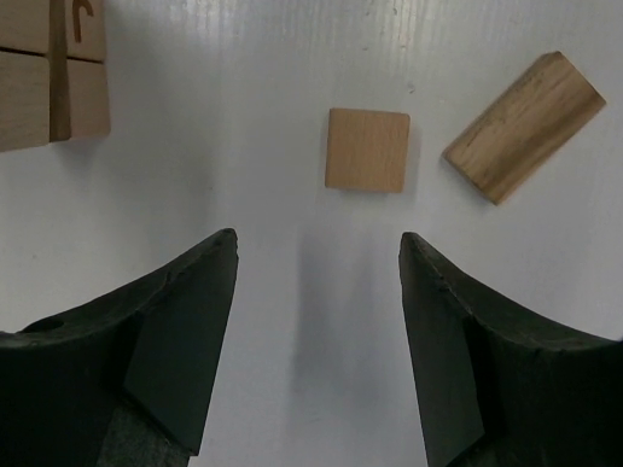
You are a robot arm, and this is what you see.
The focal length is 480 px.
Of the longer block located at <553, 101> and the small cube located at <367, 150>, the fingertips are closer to the small cube.
